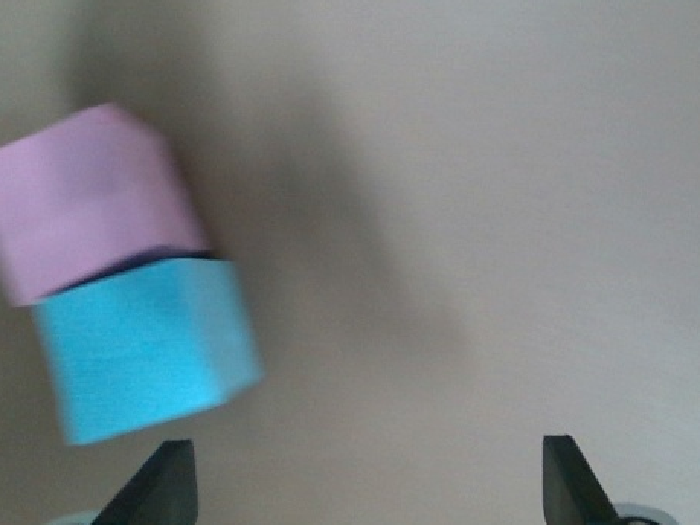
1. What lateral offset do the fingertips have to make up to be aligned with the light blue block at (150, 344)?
91 millimetres to the left.
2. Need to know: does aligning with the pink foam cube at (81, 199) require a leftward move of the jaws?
Yes.
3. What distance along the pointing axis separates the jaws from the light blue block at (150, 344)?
70 millimetres.
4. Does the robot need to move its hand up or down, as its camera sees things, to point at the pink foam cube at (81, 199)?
Up.
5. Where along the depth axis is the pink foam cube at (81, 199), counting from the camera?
235 millimetres.
